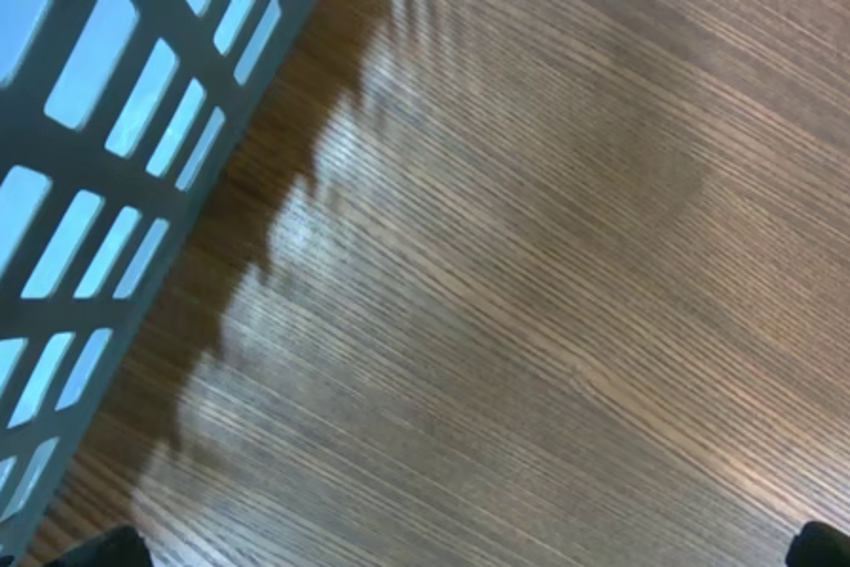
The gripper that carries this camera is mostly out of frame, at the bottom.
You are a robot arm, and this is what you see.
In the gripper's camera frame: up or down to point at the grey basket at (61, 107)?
up
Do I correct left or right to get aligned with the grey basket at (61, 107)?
left
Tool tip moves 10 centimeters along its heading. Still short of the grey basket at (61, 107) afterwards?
no
